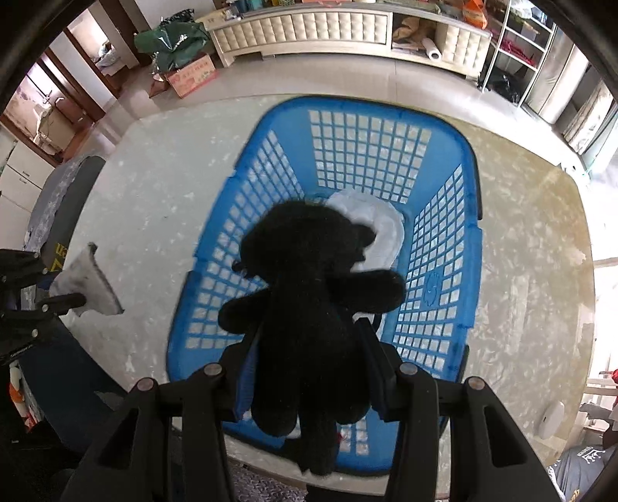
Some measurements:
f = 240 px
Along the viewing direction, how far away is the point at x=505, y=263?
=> 23.0 centimeters.
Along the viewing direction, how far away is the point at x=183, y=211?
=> 30.9 centimeters.
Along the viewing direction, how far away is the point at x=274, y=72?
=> 106.2 centimeters.
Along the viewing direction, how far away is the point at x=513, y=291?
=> 21.9 centimeters.
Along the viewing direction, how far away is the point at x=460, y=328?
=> 11.1 centimeters.
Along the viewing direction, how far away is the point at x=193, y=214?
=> 30.5 centimeters.
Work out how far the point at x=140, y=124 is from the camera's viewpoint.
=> 42.8 centimeters.
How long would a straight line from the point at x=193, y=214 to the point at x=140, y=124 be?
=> 43.7 centimeters.
